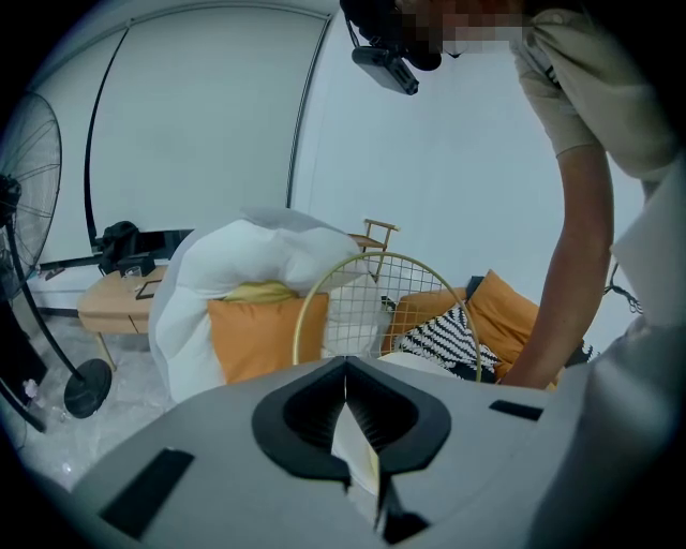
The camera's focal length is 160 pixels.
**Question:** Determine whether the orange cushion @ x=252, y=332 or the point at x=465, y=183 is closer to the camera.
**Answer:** The orange cushion @ x=252, y=332 is closest.

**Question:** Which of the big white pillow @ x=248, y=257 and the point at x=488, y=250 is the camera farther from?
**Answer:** The point at x=488, y=250, I'd say.

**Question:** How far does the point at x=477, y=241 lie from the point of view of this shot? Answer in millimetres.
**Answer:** Close to 1004mm.

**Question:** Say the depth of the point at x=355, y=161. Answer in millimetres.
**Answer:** 960mm, roughly.

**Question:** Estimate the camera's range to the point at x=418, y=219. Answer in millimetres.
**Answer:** I'd say 1455mm.

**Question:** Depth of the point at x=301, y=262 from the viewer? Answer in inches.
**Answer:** The camera is 18.0in from the point at x=301, y=262.

